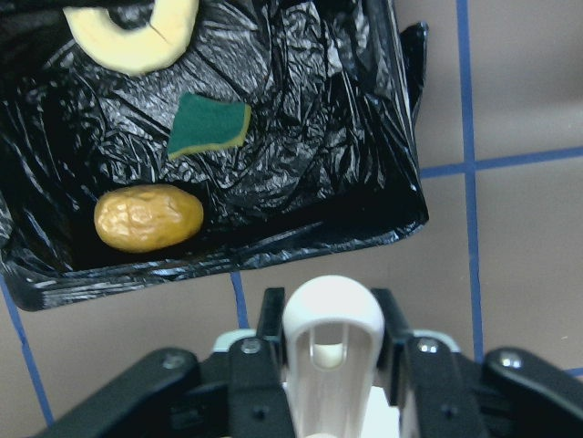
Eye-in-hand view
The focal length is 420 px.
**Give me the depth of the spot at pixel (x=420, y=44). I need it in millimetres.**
about 331 mm

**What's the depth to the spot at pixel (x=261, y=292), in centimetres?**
about 41.8 cm

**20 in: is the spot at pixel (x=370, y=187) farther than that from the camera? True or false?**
false

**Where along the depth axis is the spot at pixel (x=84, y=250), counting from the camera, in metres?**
about 0.327 m

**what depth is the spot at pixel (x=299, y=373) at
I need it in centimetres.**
about 13.8 cm

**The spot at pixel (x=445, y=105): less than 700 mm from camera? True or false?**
true

